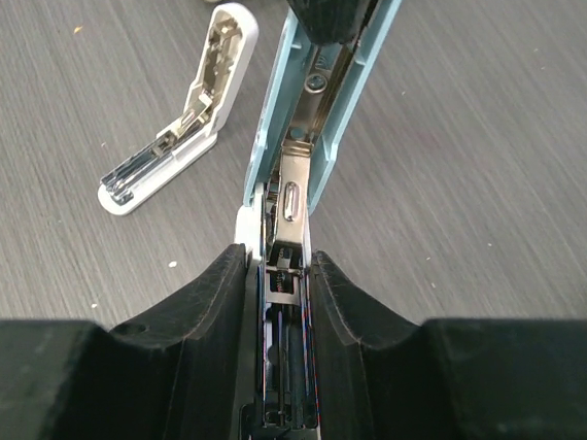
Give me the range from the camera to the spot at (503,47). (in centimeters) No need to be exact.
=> About 40 cm from the camera.
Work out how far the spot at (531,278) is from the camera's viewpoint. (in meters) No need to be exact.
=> Around 0.34 m.
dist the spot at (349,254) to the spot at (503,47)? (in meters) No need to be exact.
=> Roughly 0.27 m in a straight line.
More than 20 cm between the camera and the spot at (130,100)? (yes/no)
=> yes
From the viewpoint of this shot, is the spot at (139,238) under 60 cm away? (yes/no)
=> yes
